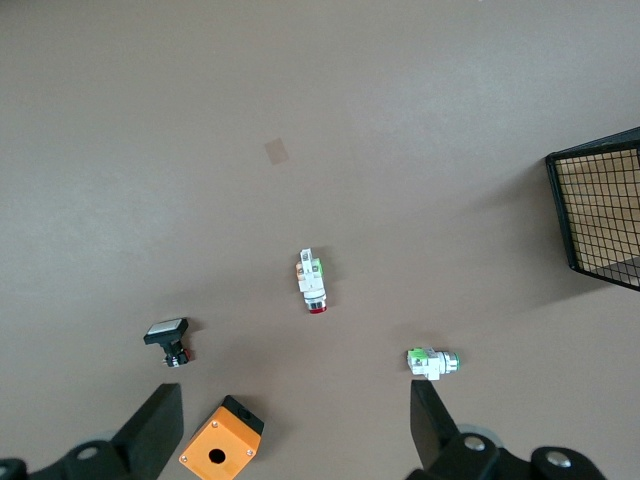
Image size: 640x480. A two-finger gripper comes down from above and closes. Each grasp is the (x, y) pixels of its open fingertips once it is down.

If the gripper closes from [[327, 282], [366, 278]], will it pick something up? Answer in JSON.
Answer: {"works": false, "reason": "finger_hits_object"}

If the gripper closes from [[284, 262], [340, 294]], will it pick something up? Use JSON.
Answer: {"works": true}

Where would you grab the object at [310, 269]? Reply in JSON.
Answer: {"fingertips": [[293, 281], [331, 276]]}

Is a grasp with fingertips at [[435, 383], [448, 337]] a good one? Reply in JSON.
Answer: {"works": true}

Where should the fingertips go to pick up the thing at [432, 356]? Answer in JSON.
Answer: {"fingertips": [[430, 376], [432, 342]]}

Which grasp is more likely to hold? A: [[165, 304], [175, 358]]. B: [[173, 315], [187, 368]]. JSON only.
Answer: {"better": "B", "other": "slips"}

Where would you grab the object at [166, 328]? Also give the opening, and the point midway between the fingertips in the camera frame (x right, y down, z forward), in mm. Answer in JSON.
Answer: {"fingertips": [[157, 318], [178, 369]], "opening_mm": 77, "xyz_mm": [-214, 138, 534]}

